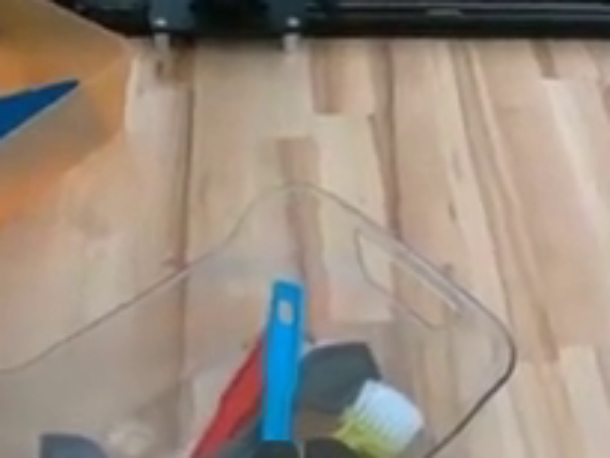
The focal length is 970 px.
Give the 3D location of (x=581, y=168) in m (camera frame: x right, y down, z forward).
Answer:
(0.199, -0.043, 0.733)

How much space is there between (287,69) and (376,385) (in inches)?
13.61

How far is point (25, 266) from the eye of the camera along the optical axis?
2.065 ft

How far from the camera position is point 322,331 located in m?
0.605

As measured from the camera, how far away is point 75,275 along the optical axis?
626mm

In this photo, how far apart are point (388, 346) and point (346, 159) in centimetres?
17.6

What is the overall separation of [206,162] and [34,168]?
0.414 feet

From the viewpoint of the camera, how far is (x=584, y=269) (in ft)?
2.163

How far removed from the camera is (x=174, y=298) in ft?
2.020

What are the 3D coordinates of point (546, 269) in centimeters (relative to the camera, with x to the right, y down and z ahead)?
(15.7, 2.8, 65.7)

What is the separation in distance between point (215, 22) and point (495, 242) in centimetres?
30.4

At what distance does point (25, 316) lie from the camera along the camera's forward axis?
59.8cm

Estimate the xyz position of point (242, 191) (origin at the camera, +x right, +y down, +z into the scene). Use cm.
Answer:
(-4.6, -2.5, 69.4)

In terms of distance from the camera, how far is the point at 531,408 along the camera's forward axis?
57.5cm

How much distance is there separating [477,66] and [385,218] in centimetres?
19.8

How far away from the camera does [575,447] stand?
1.831ft

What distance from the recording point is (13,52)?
2.521 feet
